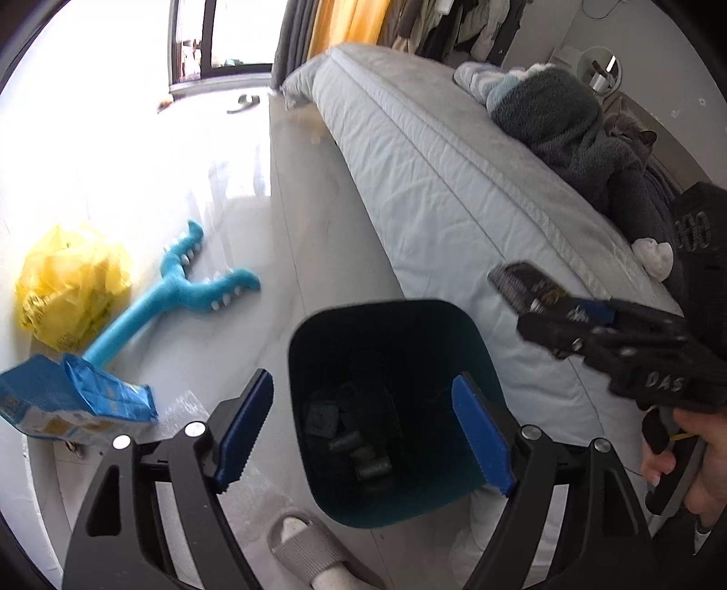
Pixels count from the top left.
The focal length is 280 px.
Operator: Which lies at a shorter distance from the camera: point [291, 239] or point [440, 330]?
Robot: point [440, 330]
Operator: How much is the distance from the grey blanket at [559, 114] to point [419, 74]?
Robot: around 13 inches
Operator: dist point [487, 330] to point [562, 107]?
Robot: around 13 inches
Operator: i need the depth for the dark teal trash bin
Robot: around 13 inches
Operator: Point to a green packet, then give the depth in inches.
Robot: I can't find the green packet in this picture.
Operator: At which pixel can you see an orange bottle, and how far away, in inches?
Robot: I can't spot any orange bottle.
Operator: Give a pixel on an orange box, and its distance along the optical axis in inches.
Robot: I don't see the orange box anywhere in the frame.
